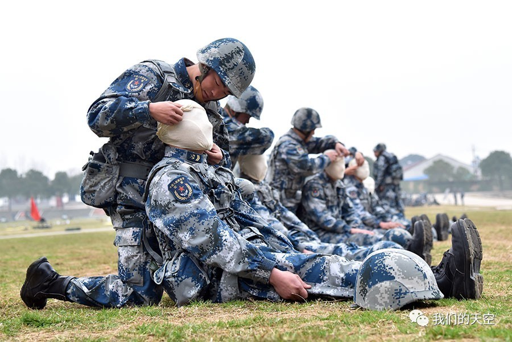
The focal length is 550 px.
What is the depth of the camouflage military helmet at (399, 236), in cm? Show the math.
Edges: (386, 231), (410, 241)
True size ≈ 34.2 cm
Size in pixels = √((410 − 386)² + (241 − 231)²) = 26 px
Depth = focal length × true size / size in pixels = 550 × 34.2 / 26 = 723.5 cm
